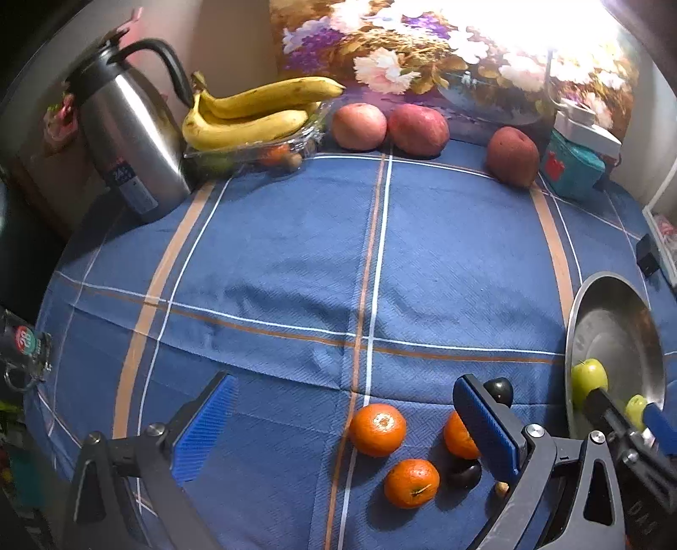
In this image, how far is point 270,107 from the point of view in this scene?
24.7 cm

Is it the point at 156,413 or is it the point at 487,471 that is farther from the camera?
the point at 156,413

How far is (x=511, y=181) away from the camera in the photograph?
25.3 centimetres

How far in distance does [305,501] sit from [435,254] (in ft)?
0.764

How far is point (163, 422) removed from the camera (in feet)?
0.564

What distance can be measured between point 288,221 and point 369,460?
0.227 meters

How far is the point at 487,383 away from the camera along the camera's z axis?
0.162 m

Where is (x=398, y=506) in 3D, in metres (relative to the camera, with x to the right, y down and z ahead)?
(0.036, 0.136, 0.126)

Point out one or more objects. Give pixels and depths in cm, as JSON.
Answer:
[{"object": "blue cloth", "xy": [296, 262], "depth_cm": 23.0}, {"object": "bananas", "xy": [254, 112], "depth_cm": 25.2}]

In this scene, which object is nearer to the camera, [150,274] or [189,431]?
[189,431]

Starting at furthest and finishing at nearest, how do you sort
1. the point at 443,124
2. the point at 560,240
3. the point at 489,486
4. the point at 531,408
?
the point at 443,124 > the point at 560,240 > the point at 531,408 > the point at 489,486

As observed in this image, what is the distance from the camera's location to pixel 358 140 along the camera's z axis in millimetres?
279

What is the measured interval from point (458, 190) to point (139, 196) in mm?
397

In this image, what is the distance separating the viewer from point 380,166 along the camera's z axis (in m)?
0.281

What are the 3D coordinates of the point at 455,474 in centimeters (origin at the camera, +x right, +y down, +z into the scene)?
(7.7, 12.1, 13.6)

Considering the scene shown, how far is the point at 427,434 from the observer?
16.3 cm

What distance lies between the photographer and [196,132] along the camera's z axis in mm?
239

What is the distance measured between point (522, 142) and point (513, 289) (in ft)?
0.612
